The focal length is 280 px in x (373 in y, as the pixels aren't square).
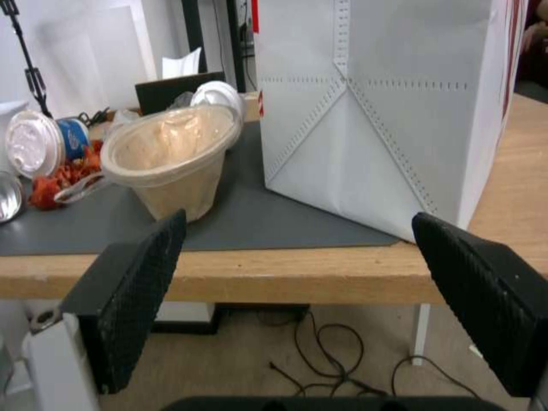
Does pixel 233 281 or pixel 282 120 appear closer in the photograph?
pixel 233 281

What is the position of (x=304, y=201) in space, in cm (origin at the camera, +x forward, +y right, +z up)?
(29.1, 3.2, 0.4)

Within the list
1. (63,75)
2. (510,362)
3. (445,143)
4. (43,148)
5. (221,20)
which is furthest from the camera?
(221,20)

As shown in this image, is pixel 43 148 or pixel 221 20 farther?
pixel 221 20

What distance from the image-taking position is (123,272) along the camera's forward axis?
8.2 cm

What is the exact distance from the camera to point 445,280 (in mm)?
102

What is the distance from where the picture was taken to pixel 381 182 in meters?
0.226

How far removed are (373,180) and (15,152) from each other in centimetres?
57.3

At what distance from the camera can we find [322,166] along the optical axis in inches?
10.40

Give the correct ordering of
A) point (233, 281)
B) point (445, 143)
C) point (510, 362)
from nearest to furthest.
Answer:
point (510, 362)
point (445, 143)
point (233, 281)

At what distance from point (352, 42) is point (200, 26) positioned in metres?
0.847

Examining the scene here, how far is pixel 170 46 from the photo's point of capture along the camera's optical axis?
89.3cm

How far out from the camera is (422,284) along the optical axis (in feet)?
0.640

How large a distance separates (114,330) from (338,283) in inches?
6.45

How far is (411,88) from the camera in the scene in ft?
0.627

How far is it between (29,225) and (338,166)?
398 mm

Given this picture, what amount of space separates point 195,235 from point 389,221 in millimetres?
182

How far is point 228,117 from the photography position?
0.363m

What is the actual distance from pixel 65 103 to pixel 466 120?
1137 millimetres

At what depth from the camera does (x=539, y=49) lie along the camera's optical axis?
1.264 m

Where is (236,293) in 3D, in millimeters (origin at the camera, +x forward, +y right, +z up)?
(229, -31, -54)

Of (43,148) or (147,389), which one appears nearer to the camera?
(43,148)

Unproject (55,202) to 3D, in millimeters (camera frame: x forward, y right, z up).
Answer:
(374, -298, 4)
